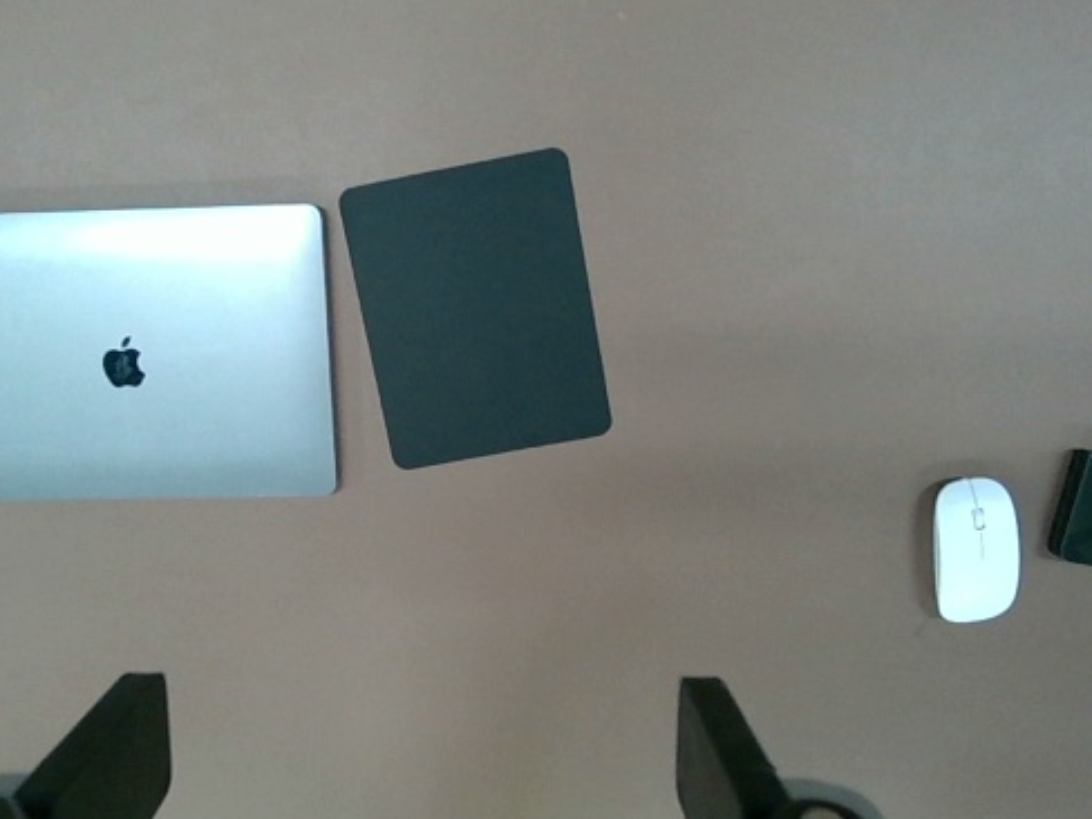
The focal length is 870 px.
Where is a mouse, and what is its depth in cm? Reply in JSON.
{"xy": [974, 518], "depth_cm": 62.6}
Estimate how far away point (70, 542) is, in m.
0.660
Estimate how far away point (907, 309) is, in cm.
62.1
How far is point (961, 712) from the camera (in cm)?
67.7
